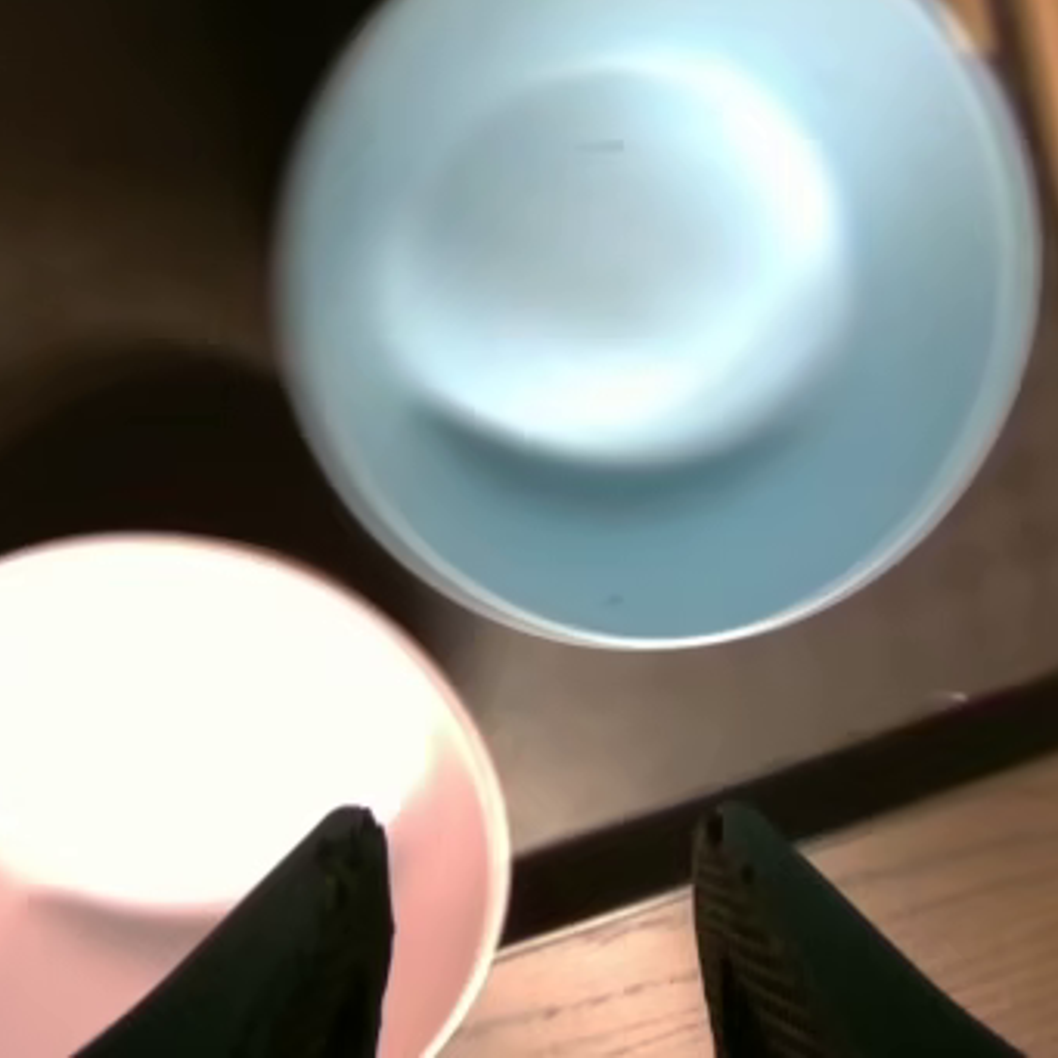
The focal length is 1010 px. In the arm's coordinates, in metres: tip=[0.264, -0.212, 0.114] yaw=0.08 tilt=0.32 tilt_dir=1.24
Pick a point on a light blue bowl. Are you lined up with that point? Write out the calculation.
Light blue bowl: at (659, 265)
Spot straight below the gripper: (463, 613)
Gap right in the picture ~ 0.042 m
Gap up in the picture ~ 0.063 m
Picture right, in the arm's axes = (cos(yaw), sin(yaw)) = (cos(0.08), sin(0.08)) = (0.997, 0.080)
Picture up, in the arm's axes = (-sin(yaw), cos(yaw)) = (-0.080, 0.997)
Move = gap right * picture right + gap up * picture up = 0.042 * (0.997, 0.080) + 0.063 * (-0.080, 0.997) = (0.037, 0.066) m
Target = tip + move = (0.264, -0.212) + (0.037, 0.066) = (0.301, -0.146) m
Distance to move = sqrt(0.037**2 + 0.066**2) = 0.076 m
Lined up (within 0.02 m)? 0.076 >= 0.02, so no
